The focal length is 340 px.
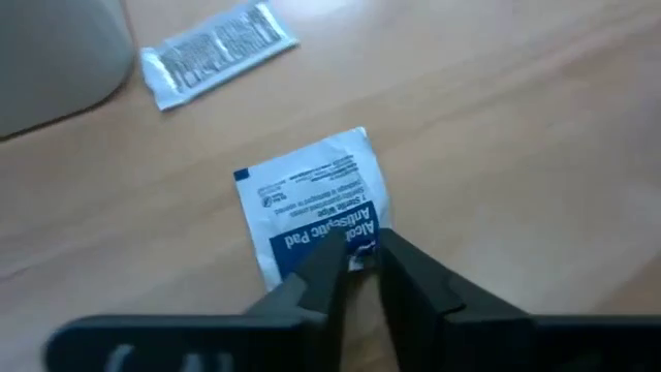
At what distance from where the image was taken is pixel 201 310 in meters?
0.086

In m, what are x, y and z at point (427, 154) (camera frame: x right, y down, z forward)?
(0.028, -0.010, 0.101)

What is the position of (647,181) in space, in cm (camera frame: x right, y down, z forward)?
(9.0, -0.2, 9.5)

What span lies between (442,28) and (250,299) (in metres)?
0.106

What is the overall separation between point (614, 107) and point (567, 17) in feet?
0.117

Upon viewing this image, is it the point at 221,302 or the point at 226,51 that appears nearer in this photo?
the point at 221,302

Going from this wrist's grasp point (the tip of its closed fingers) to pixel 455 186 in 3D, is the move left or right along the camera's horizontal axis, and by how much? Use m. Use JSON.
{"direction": "right", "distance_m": 0.025}

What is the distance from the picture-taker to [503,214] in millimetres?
91

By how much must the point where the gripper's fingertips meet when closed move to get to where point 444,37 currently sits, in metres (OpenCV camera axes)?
(0.028, -0.070, 0.003)

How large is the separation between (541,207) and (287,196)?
0.231 ft

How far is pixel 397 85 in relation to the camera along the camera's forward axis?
0.108 m

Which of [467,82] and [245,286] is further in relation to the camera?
[467,82]

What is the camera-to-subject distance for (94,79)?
0.115 metres

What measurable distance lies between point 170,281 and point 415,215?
0.226ft

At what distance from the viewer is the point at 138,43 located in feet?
0.388

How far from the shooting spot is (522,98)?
0.343ft

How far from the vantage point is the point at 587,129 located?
10.0 cm

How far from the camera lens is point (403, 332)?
77 millimetres

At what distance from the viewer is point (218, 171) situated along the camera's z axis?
0.323 feet

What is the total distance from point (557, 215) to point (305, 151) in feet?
0.237

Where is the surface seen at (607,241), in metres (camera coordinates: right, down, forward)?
(0.073, 0.014, 0.087)

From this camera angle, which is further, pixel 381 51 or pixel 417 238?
pixel 381 51

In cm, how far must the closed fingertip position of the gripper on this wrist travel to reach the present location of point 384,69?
5.9
